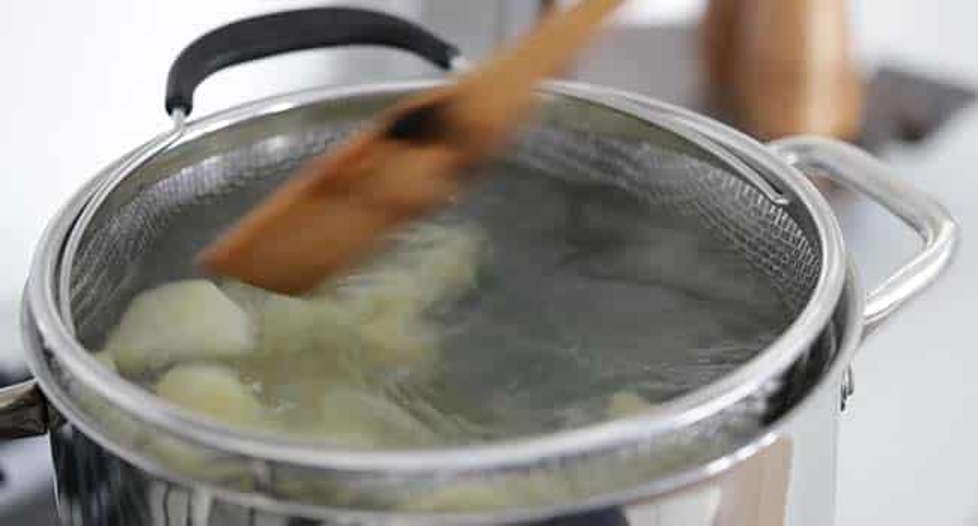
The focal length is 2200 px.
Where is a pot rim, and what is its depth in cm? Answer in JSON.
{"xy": [452, 454], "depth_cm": 57.6}
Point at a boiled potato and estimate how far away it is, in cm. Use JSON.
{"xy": [179, 328], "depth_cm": 68.7}
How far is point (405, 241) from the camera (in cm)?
75.2
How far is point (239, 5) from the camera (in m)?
0.941
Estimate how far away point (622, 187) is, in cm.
77.4
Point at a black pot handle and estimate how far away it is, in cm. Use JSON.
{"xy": [295, 38], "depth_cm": 75.5}
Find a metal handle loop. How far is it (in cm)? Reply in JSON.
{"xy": [892, 202], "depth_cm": 74.0}
